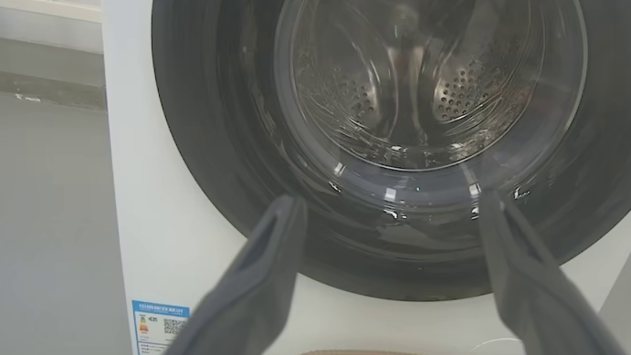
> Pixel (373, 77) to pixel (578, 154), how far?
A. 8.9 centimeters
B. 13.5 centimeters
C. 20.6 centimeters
C.
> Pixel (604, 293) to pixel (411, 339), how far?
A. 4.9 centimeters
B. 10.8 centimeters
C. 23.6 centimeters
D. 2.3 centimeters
C.
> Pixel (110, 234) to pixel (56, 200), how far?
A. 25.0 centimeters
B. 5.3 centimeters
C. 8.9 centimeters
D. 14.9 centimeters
D.
